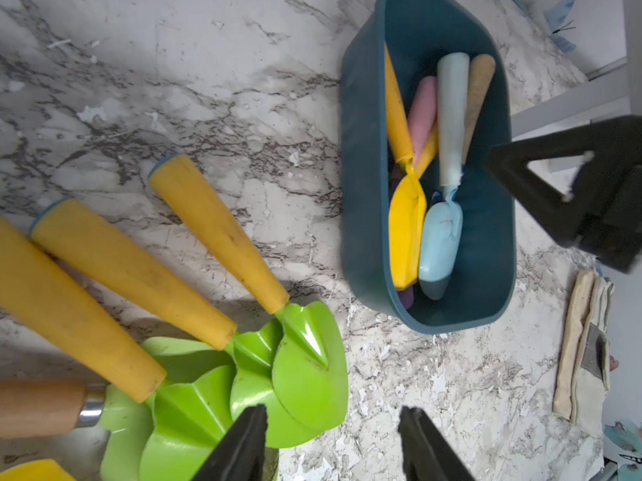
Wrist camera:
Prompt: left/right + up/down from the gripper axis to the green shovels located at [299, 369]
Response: To center the green shovels located at [299, 369] on the tool axis, the gripper moves 0.8 in left and 2.3 in down.

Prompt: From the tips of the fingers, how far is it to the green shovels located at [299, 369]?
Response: The straight-line distance between the gripper tips and the green shovels located at [299, 369] is 3.8 in.

